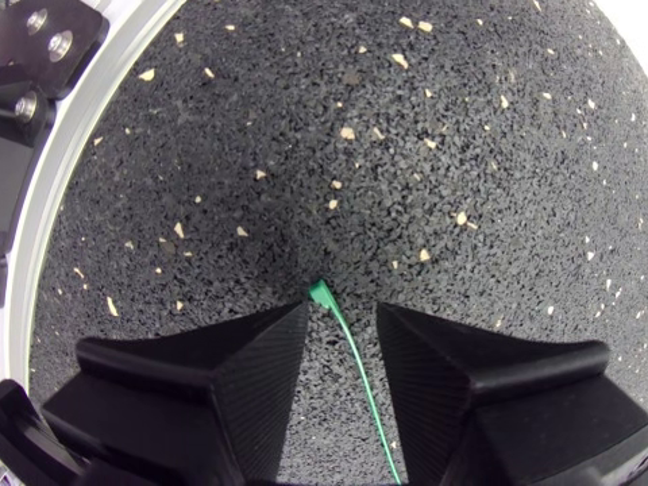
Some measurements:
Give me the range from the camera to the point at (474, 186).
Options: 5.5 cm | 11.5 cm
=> 11.5 cm
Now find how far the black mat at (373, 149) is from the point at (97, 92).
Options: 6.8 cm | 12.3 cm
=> 12.3 cm
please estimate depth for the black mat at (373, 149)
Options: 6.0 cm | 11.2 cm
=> 11.2 cm
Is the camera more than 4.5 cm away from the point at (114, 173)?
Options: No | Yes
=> Yes
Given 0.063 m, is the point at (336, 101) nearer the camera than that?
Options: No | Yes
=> No
